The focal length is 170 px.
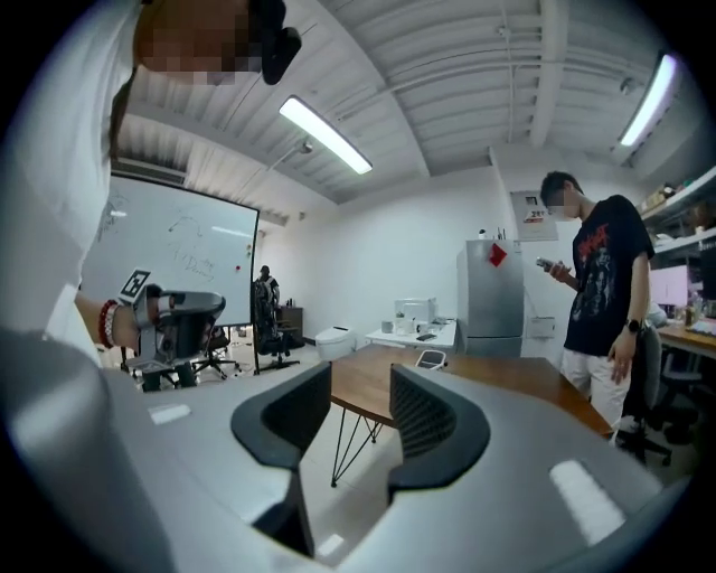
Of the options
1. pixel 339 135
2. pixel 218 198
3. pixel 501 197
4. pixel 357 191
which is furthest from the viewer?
pixel 357 191

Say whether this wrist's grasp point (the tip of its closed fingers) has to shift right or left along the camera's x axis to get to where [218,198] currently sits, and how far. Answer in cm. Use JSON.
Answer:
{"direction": "left", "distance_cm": 101.5}

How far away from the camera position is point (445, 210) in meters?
2.020

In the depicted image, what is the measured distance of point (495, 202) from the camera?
165.9 cm

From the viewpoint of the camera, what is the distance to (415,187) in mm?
2282

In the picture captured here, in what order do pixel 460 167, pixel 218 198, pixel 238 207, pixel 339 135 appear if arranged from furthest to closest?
1. pixel 460 167
2. pixel 339 135
3. pixel 238 207
4. pixel 218 198

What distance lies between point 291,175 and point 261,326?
86.39 inches

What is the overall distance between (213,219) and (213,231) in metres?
0.081

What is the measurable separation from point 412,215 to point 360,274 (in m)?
1.201

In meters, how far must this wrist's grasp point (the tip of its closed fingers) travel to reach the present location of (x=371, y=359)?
0.779

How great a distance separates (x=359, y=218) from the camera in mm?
2828

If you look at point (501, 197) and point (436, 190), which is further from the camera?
point (436, 190)

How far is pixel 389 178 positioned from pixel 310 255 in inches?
84.95

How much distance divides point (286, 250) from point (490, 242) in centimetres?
414.6

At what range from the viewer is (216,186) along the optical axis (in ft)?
7.694

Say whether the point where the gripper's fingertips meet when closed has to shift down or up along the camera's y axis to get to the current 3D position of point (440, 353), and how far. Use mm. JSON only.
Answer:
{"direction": "down", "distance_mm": 238}

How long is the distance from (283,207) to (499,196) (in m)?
4.081

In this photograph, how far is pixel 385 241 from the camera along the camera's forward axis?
2510mm

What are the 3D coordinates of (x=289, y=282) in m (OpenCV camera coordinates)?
(-1.717, 0.014, 3.856)

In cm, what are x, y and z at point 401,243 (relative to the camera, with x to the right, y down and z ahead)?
(57.4, -55.5, 236.0)

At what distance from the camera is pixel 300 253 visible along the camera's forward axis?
3694mm

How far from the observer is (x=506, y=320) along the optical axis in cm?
115.3

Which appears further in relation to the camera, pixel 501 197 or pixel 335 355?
pixel 335 355

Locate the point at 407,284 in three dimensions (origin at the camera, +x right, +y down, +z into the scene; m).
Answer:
(0.638, 0.039, 2.262)

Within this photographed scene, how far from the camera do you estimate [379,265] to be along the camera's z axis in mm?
2531

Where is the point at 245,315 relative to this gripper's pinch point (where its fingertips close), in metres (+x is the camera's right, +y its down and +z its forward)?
(-0.866, 0.197, 1.015)

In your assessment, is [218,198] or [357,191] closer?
[218,198]
